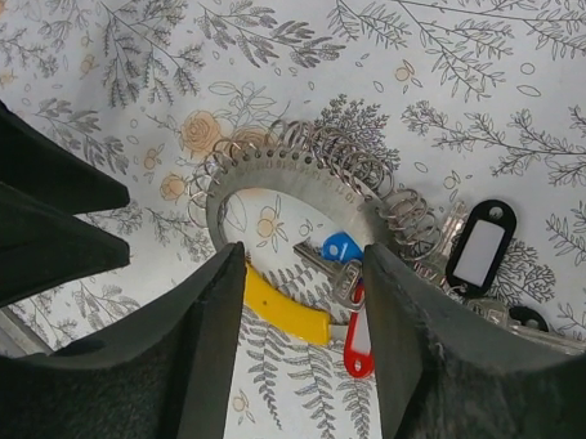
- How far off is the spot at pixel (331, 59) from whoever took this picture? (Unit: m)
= 0.283
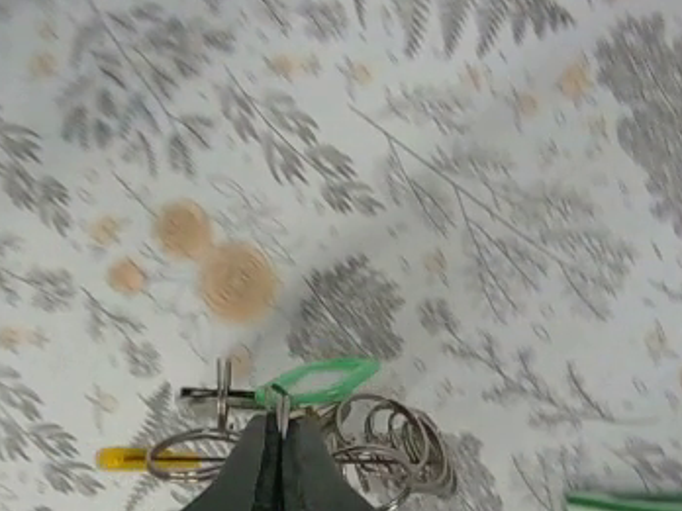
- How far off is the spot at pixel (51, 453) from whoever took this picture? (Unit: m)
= 0.375
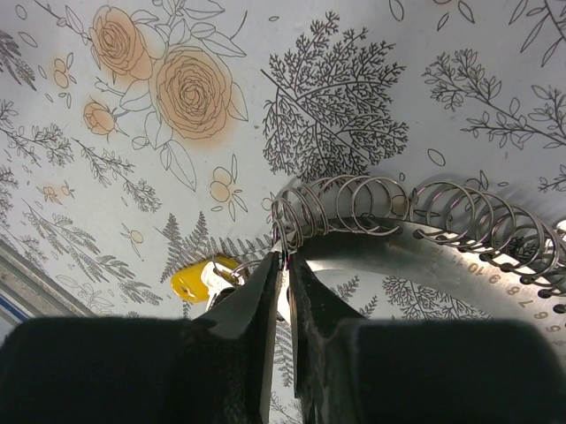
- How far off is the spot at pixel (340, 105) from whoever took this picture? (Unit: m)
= 0.128
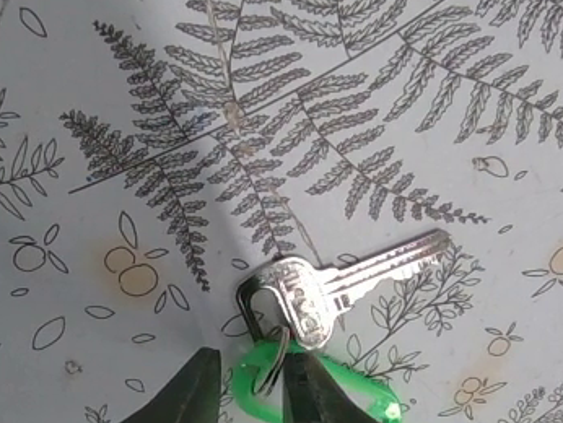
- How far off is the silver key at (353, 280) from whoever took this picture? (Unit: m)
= 0.152
